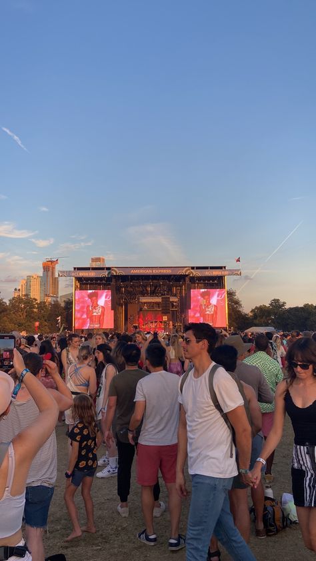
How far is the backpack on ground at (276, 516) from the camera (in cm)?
414.8
